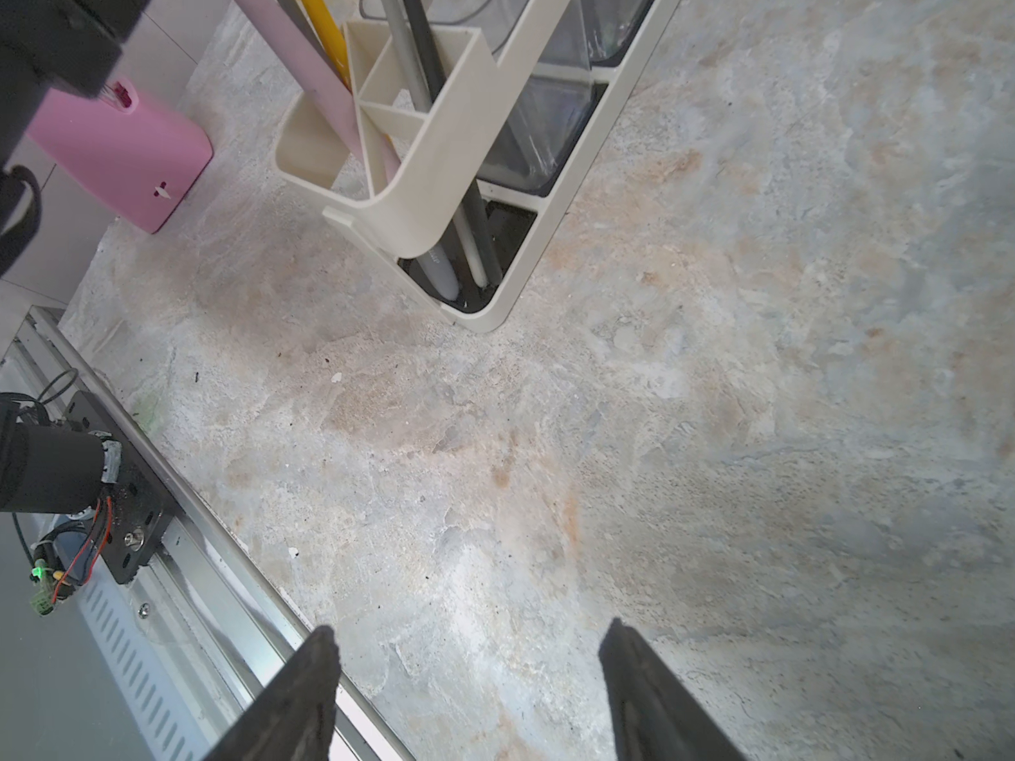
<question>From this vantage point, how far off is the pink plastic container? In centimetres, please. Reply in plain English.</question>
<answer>It's roughly 41.2 centimetres from the lens.</answer>
